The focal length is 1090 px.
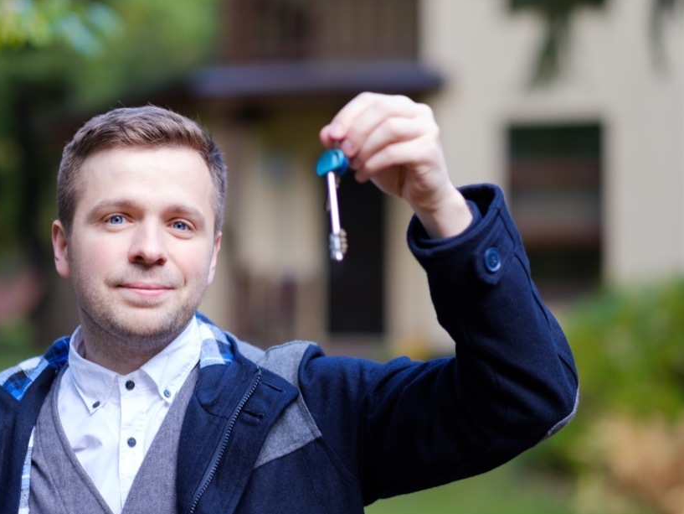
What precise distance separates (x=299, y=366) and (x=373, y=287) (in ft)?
39.2

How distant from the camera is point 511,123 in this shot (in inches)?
509

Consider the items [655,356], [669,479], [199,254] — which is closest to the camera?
[199,254]

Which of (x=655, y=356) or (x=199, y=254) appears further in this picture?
(x=655, y=356)

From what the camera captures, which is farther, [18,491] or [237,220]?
[237,220]

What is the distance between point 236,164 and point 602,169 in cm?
439

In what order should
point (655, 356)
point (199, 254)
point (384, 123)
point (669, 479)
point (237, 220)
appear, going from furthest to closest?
1. point (237, 220)
2. point (655, 356)
3. point (669, 479)
4. point (199, 254)
5. point (384, 123)

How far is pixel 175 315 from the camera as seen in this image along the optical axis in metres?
1.90

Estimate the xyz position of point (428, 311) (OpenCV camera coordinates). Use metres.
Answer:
(1.04, 0.66, 13.22)

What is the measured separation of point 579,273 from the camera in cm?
1283

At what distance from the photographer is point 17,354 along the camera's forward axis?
15981 mm

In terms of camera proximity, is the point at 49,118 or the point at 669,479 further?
the point at 49,118

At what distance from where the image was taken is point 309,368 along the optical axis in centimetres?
201

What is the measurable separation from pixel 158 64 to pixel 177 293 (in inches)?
672

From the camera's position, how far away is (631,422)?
277 inches

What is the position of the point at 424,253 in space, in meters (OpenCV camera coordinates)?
(0.13, -0.01, 1.70)

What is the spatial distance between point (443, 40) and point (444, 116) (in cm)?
89

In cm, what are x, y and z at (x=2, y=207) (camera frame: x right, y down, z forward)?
(-592, -86, 1898)

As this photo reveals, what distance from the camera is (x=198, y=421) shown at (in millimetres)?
1880

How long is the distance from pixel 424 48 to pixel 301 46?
1.53 meters

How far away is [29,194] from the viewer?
17.1 metres

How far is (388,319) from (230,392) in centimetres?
1195

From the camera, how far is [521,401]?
1.72 metres
